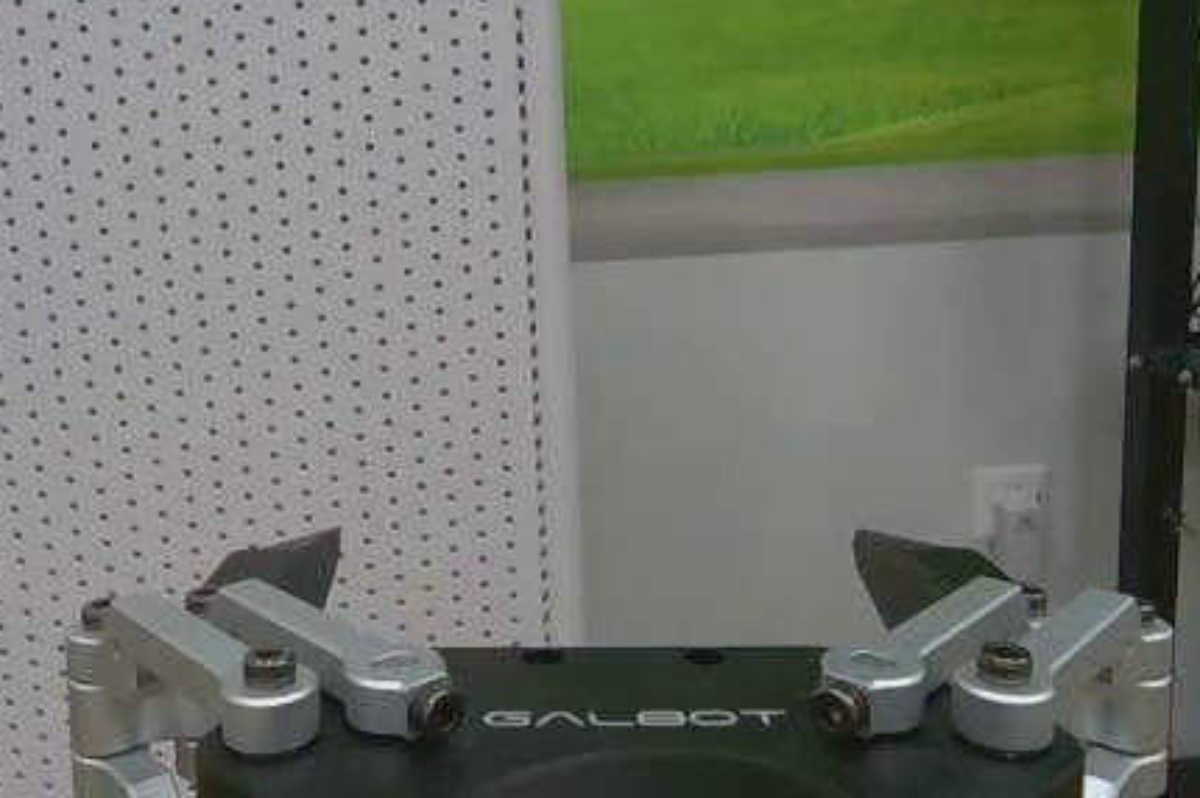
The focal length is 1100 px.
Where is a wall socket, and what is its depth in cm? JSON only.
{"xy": [1006, 492], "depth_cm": 122.3}
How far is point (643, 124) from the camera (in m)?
1.15
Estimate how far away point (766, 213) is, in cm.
117.2
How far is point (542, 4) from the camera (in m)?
0.62
